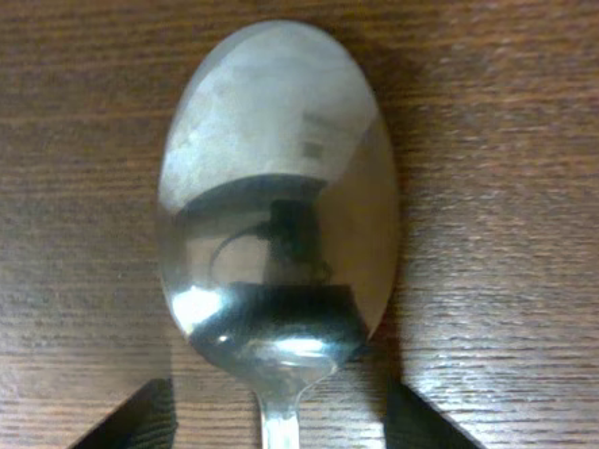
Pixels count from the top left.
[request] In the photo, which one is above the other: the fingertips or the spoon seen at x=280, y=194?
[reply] the spoon seen at x=280, y=194
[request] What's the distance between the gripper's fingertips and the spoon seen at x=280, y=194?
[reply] about 5.0 cm
